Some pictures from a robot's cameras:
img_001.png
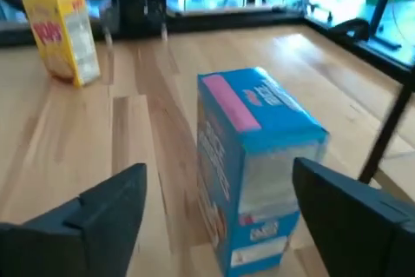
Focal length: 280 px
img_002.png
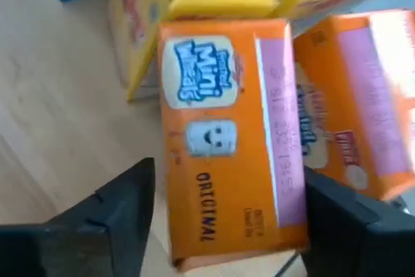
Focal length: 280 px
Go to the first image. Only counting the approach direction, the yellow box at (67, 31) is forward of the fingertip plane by 11.0 inches.
